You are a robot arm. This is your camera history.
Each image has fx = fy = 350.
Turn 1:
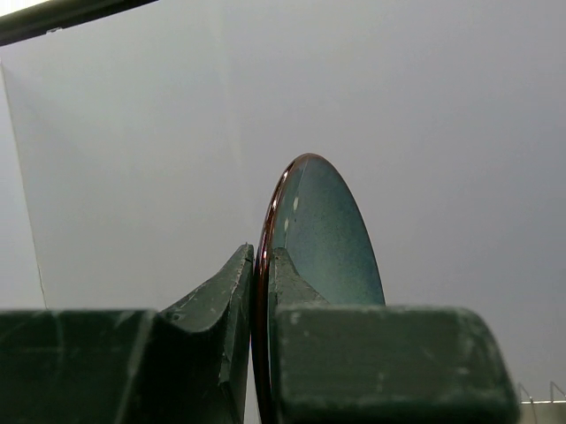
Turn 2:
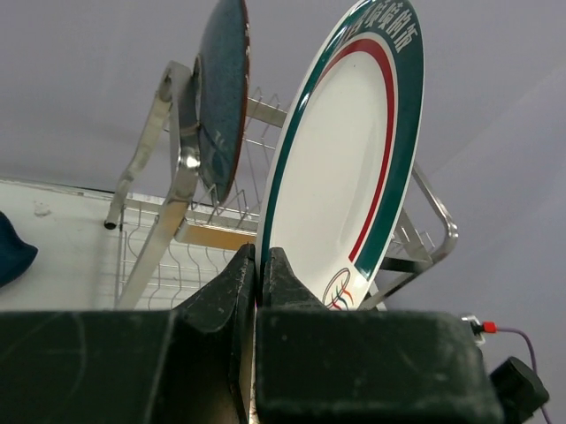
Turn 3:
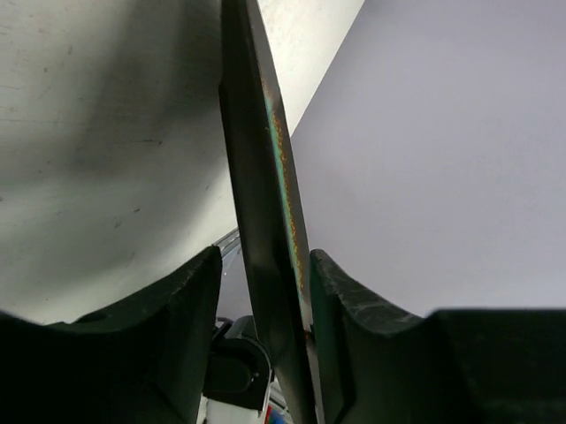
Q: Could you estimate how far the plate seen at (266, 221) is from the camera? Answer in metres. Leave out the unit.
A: 0.152
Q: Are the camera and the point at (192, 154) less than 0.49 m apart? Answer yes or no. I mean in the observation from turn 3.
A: yes
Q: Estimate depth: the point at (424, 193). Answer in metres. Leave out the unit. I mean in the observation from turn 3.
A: 0.539
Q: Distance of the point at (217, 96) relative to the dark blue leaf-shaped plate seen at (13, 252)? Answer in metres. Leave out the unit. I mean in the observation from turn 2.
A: 0.464
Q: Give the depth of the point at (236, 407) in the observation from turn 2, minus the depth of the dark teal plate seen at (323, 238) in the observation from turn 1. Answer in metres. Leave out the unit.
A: -0.128
